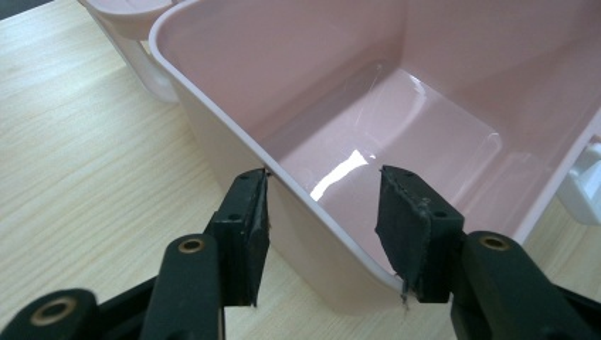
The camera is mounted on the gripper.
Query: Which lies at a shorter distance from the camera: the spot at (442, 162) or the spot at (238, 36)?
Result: spot at (238, 36)
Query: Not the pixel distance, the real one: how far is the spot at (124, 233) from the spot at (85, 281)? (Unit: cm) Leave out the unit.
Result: 3.6
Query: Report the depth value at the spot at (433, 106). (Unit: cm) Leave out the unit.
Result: 27.5
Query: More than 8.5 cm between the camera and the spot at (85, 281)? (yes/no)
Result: yes
